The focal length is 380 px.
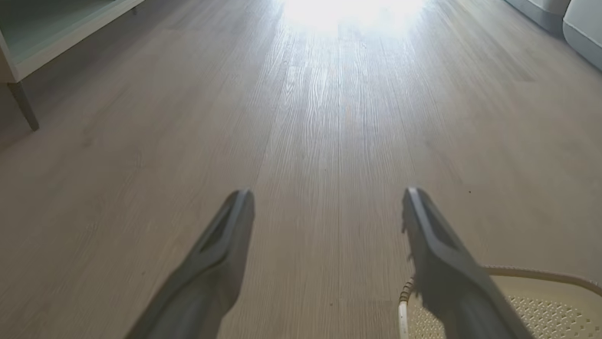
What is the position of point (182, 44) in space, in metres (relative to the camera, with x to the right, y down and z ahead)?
(-0.440, -0.470, 1.420)

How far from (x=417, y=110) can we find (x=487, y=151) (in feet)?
0.79

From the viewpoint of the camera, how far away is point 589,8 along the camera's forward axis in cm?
128.6

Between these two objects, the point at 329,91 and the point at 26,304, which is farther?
the point at 329,91

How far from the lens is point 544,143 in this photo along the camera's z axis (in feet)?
3.11

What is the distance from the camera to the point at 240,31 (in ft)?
5.05

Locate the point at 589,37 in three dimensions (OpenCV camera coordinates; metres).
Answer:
(1.100, -0.507, 1.287)

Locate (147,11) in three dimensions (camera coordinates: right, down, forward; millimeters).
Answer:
(-686, -708, 1707)

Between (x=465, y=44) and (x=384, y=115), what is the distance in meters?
0.74

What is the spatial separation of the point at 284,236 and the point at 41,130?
2.326 feet

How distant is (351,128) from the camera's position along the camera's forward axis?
0.99 meters

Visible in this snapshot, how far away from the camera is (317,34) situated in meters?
1.52

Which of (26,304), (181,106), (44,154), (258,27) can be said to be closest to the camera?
(26,304)

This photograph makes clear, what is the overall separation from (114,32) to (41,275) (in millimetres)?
1144

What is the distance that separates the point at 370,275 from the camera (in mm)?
640

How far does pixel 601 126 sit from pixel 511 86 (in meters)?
0.30

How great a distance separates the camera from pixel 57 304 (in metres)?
0.61

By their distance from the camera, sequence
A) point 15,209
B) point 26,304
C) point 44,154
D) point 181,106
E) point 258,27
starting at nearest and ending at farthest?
1. point 26,304
2. point 15,209
3. point 44,154
4. point 181,106
5. point 258,27

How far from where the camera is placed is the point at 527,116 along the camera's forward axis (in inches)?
41.37

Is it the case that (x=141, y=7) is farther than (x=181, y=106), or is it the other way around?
(x=141, y=7)

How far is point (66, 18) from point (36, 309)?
841 millimetres

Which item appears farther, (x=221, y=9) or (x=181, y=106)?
(x=221, y=9)

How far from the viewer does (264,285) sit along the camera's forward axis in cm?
63.1
